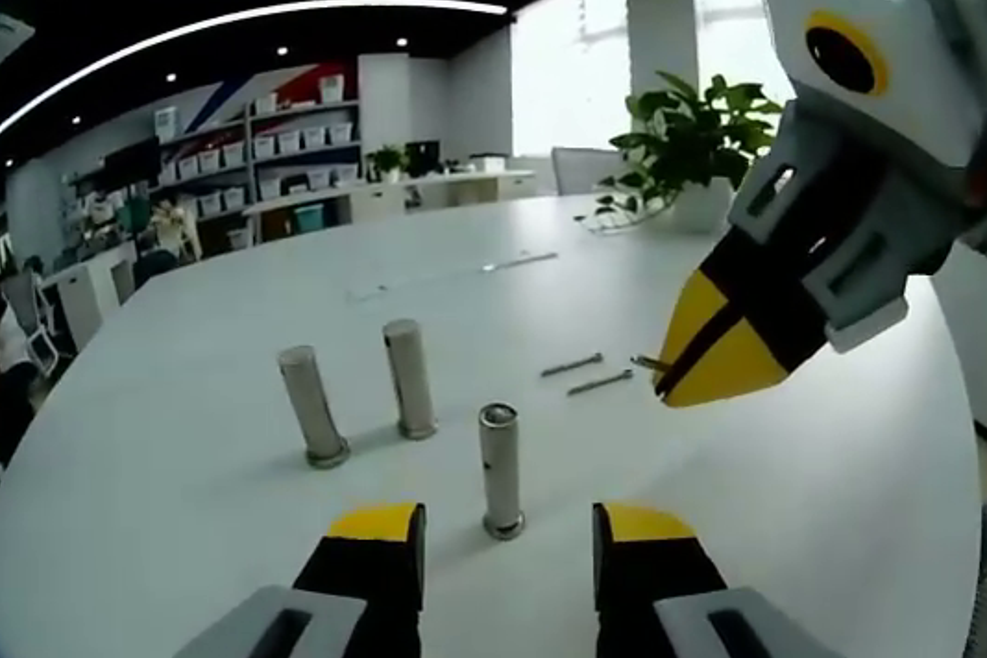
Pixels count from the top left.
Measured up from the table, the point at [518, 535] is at 0.0cm.
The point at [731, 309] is 9.8cm above the table.
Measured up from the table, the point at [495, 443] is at 5.3cm.
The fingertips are 4.1cm off the table.
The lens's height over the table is 14.4cm.
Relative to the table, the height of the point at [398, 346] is 5.8cm.
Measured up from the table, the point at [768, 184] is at 14.2cm.
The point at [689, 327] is 8.7cm above the table.
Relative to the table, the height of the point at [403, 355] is 5.3cm.
